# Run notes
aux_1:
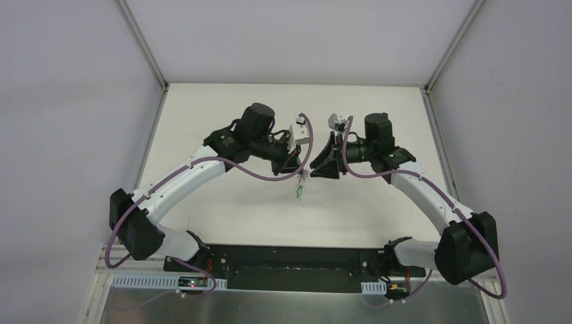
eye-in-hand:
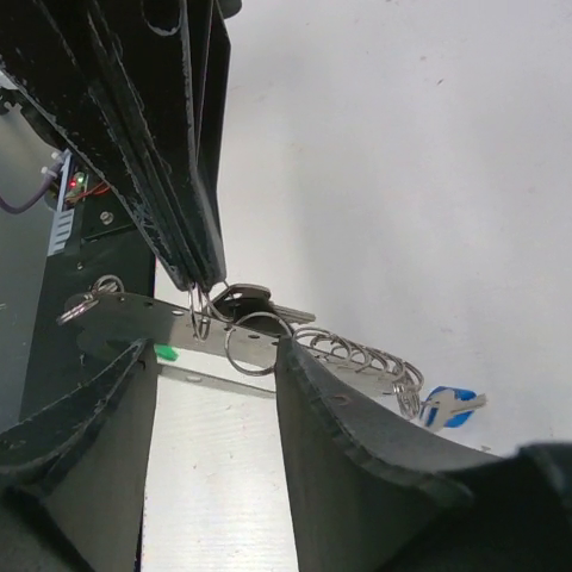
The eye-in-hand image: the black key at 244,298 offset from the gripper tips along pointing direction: 2.4 cm.
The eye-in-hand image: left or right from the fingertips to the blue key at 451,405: Right.
